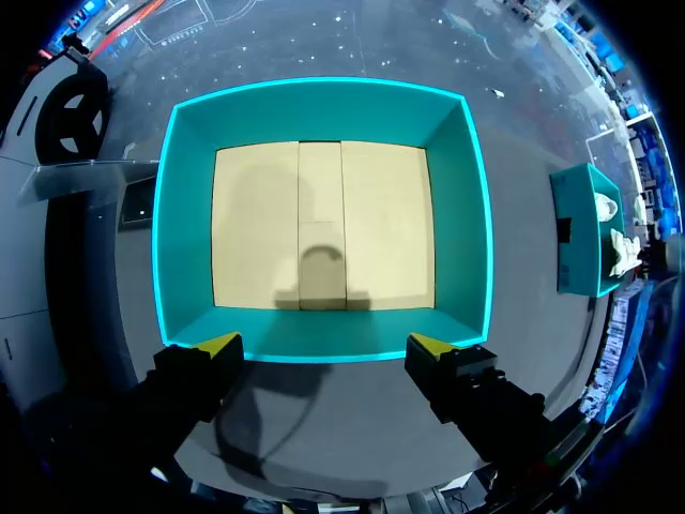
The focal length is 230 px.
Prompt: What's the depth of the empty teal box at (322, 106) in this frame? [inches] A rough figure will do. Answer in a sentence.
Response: The depth is 9 in.

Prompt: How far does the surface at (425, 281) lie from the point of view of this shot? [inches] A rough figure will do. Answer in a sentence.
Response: It's about 13 in away.

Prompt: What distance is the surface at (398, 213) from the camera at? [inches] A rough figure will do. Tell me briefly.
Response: Depth: 13 in.

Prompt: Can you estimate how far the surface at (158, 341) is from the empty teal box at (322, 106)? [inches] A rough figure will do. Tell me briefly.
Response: roughly 20 in

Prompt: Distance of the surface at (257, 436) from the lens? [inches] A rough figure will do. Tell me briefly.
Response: Maybe 13 in.

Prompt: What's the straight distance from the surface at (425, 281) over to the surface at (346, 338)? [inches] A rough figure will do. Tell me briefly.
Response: roughly 7 in

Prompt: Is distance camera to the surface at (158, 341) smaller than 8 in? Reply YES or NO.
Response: NO.

